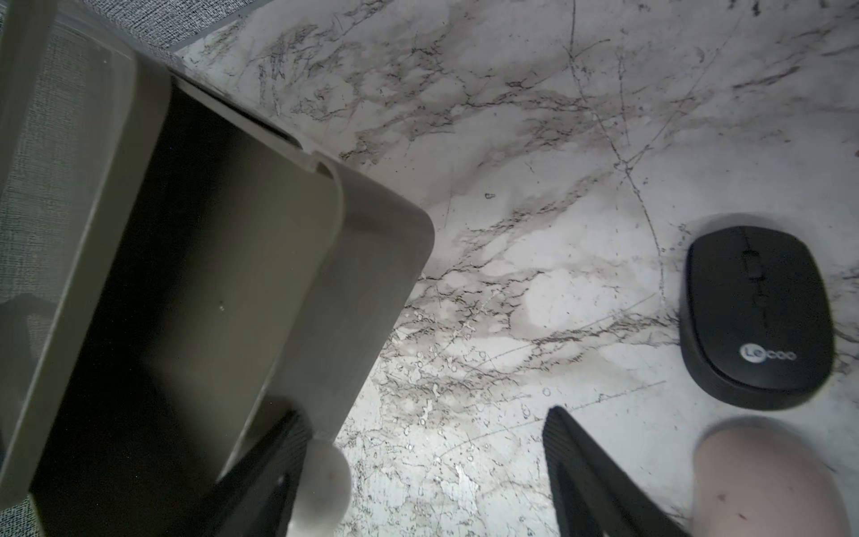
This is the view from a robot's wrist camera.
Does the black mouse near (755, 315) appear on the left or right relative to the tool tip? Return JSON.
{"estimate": "right"}

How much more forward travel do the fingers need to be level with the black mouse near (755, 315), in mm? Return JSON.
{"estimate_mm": 74}

